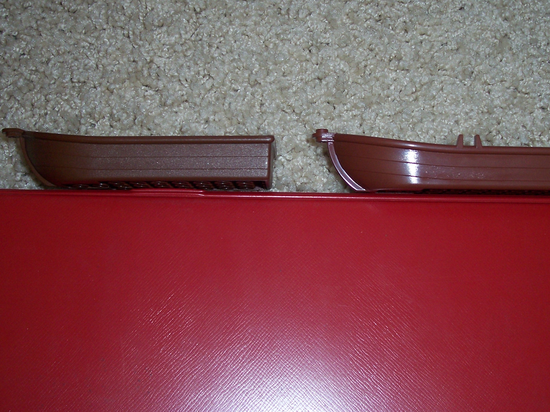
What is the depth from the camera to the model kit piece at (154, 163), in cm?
28.9
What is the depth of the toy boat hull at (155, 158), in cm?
28.9
